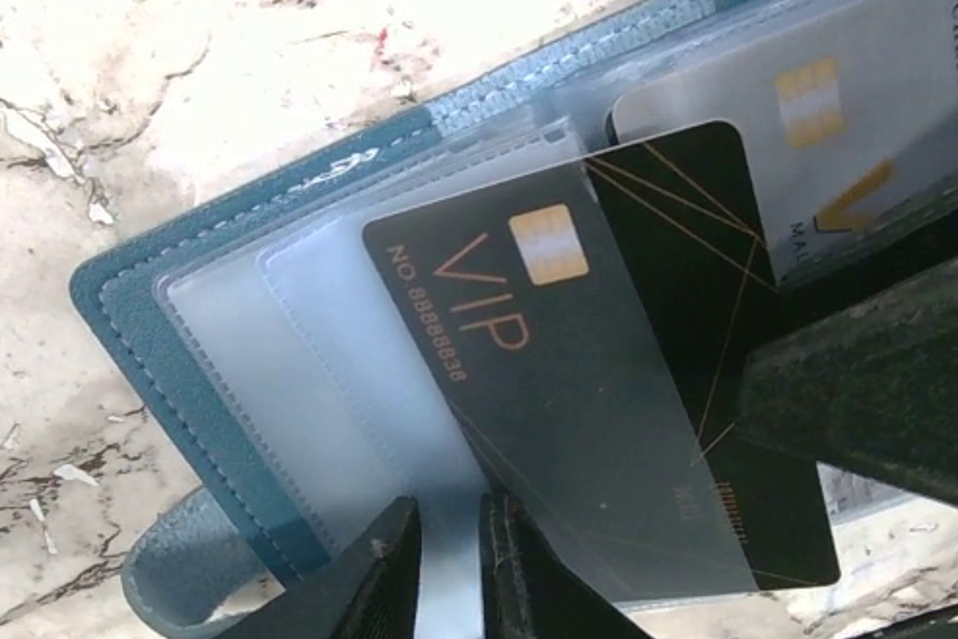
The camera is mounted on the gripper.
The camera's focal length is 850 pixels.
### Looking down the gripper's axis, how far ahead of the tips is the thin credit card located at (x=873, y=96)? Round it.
About 3 centimeters.

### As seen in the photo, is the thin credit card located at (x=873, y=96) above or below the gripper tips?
Above.

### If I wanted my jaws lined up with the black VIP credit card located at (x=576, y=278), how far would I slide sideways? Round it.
2 centimeters right.

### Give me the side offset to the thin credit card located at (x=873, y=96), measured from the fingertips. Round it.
6 centimeters right.

